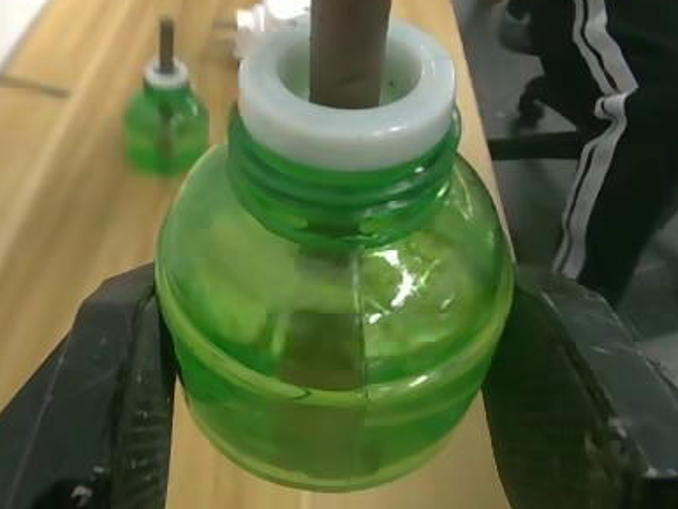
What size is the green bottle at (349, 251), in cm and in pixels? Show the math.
True size ≈ 3.9 cm
Endpoints: (162, 305), (496, 210)
Size in the image = √((496 - 162)² + (305 - 210)²) = 347 px
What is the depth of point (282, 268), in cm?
7.1
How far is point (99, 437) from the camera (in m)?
0.061
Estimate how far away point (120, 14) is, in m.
0.477
